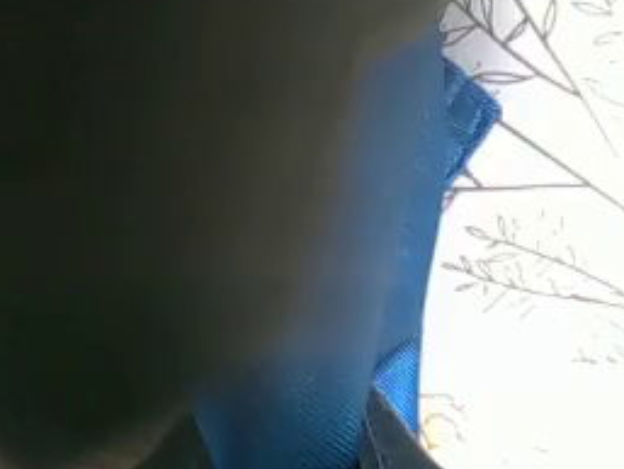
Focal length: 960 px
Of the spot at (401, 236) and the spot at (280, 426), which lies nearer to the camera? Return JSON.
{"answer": "spot at (280, 426)"}
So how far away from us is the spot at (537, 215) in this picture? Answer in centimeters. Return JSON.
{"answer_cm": 15}
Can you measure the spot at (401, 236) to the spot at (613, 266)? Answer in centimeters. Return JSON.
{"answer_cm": 3}
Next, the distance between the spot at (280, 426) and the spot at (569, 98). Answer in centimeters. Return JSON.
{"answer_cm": 6}
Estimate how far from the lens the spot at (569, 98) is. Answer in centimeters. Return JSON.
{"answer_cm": 14}
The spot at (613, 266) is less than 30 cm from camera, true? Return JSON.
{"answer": true}
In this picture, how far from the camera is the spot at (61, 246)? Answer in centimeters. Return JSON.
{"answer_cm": 15}
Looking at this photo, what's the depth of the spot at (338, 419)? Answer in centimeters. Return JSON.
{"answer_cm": 12}
